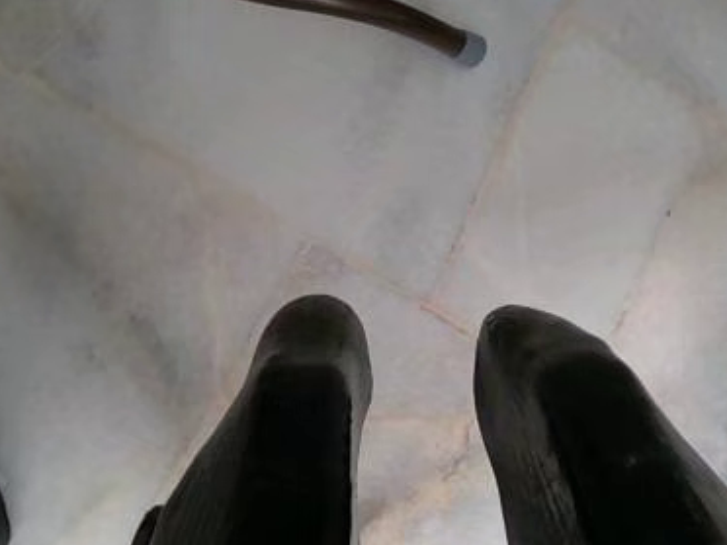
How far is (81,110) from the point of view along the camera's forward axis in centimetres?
65.1

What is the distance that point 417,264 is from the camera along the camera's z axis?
0.66 m

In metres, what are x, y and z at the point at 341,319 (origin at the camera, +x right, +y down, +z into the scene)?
(-0.003, 0.006, 0.102)

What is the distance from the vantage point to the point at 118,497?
2.092 ft

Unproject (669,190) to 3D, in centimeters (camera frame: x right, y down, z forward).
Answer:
(25.8, -6.9, 67.2)

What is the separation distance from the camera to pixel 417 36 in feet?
1.99

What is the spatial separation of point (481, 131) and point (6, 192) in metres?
0.40

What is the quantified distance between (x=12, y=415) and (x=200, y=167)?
255 mm

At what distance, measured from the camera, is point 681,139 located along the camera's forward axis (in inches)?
26.58

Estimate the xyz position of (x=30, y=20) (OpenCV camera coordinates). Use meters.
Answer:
(-0.279, -0.211, 0.652)

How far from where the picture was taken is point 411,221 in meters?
0.66

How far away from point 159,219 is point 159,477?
8.32 inches

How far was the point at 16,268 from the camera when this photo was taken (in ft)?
2.11

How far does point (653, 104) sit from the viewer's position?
67.6 cm

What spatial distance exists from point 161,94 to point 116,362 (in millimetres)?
225

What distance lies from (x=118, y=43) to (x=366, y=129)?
0.721 ft

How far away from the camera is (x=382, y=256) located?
0.66m

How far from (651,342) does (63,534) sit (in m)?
0.51
